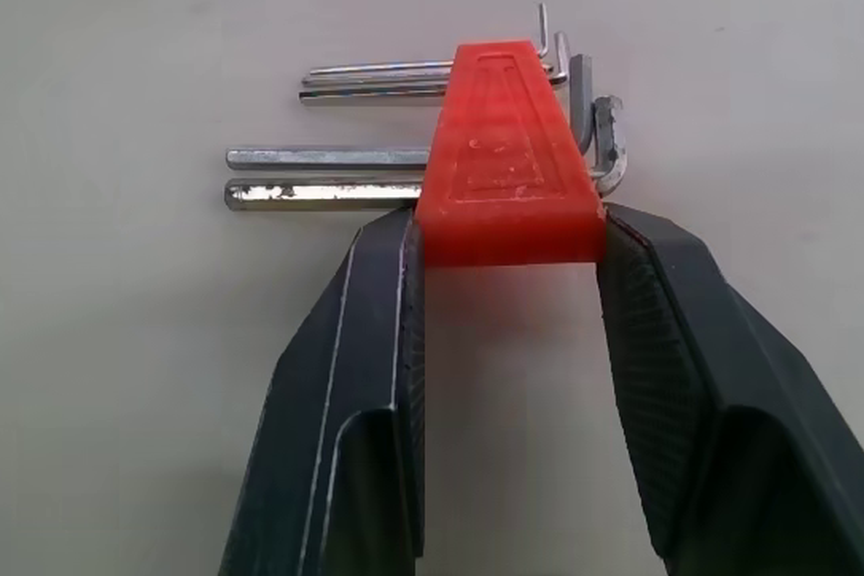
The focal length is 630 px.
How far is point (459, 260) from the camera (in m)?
0.091
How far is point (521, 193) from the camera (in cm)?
9.1
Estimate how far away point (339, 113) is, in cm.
12.4
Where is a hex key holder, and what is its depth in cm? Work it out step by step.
Pixel: (508, 158)
Edge pixels: (430, 156), (578, 150)
Size in the image = √((578 − 430)² + (156 − 150)²) = 148 px
Actual size ≈ 2.3 cm
Distance = focal length × actual size ÷ size in the image = 630 × 2.3 ÷ 148 = 9.8 cm
